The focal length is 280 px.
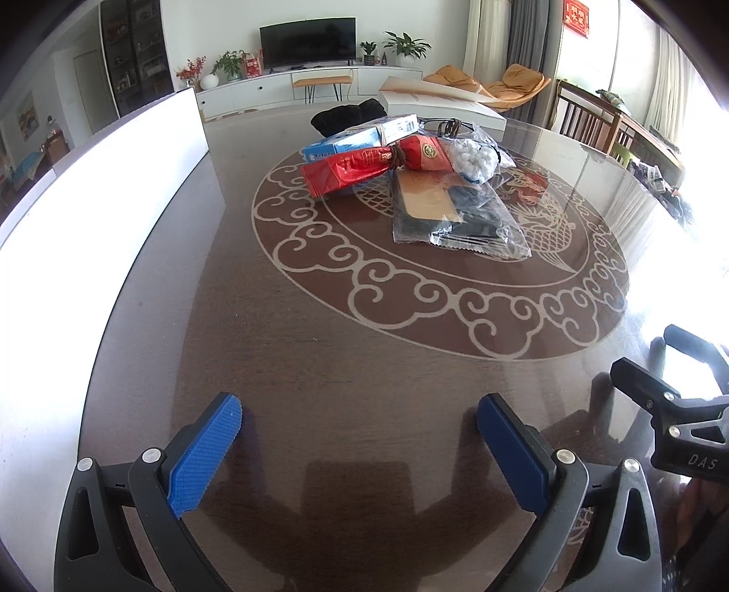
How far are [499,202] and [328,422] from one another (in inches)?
7.55

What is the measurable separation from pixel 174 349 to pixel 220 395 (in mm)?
52

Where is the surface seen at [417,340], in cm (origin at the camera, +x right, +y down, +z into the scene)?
(2.9, 1.3, 13.1)

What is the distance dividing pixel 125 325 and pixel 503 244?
25.7 cm

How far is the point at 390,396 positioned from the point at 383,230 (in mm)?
109

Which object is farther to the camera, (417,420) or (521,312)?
(521,312)

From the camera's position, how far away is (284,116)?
359 mm

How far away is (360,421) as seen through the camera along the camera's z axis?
0.361ft

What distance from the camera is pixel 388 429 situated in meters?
0.108

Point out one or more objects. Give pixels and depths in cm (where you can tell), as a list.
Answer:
- white panel (91, 191)
- black phone case (464, 212): 16.9 cm
- red packet (365, 166): 18.8 cm
- dark round table (319, 342): 13.2 cm
- black cloth (349, 114): 24.2 cm

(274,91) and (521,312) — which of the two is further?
(274,91)

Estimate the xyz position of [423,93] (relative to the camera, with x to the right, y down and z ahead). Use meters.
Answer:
(0.114, -0.381, 0.364)

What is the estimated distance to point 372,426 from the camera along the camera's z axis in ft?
0.356

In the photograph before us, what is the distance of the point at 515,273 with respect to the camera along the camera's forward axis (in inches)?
6.16

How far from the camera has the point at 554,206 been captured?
21.1 centimetres

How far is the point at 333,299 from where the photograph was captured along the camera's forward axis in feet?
0.479

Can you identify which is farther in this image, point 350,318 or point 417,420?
point 350,318

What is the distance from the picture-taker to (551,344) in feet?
0.416
